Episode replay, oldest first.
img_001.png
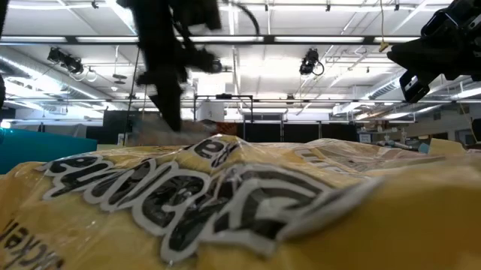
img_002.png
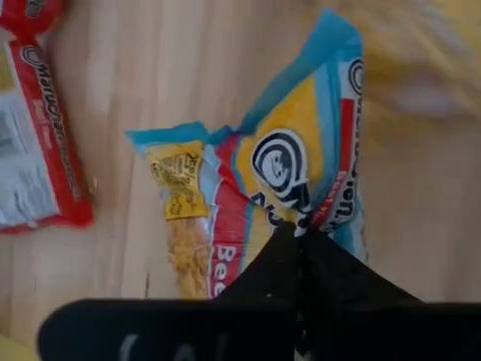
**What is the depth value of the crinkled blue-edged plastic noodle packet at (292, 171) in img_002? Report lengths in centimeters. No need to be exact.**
Somewhere near 10 cm.

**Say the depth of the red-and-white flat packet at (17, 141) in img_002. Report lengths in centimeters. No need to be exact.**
It's 22 cm away.

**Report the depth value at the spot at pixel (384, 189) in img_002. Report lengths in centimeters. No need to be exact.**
Estimated at 16 cm.

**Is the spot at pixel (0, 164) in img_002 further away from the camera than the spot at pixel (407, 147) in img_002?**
Yes.

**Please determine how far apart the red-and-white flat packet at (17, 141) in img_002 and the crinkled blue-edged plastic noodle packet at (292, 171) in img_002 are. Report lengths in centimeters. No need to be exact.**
About 20 cm, straight-line.

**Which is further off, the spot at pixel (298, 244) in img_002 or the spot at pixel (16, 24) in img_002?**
My answer is the spot at pixel (16, 24) in img_002.

